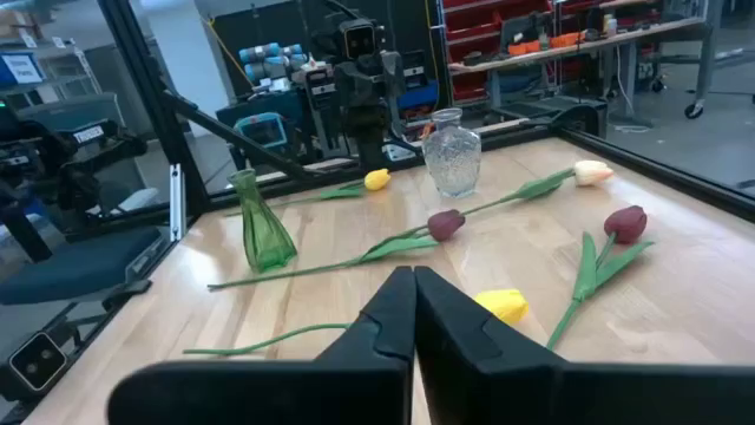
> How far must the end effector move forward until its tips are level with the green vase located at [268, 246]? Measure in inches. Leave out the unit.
14.0
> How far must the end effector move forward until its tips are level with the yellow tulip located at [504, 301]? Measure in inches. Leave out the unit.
6.6
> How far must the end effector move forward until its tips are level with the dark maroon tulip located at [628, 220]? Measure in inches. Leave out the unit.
10.5
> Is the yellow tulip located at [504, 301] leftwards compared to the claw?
no
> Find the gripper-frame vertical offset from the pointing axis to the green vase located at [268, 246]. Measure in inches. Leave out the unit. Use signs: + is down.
6.2
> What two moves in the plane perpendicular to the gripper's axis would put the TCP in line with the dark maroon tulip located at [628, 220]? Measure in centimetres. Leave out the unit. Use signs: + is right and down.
24.5, 8.6
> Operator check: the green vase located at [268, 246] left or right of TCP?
left
